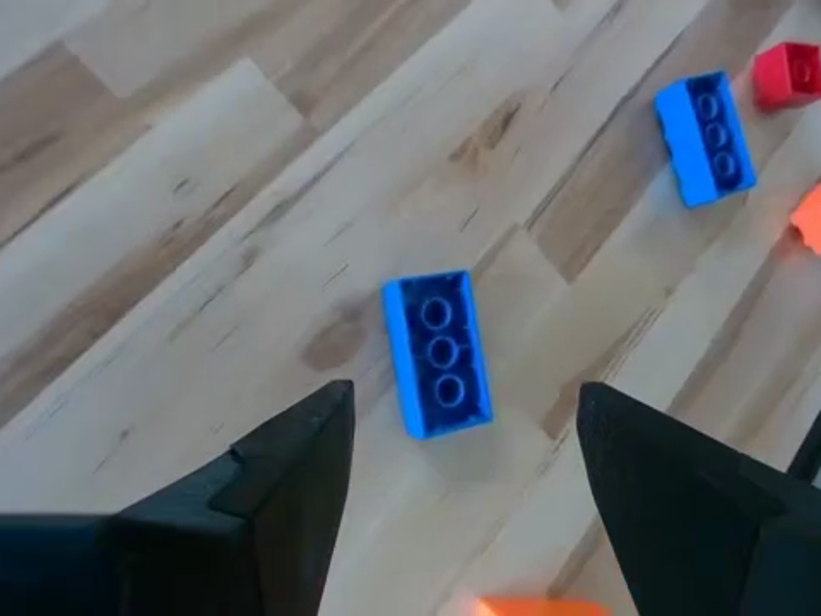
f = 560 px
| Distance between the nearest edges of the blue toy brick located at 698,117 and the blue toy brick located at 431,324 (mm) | 146 |
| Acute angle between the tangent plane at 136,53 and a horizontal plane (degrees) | 0 |
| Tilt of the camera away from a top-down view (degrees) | 20 |
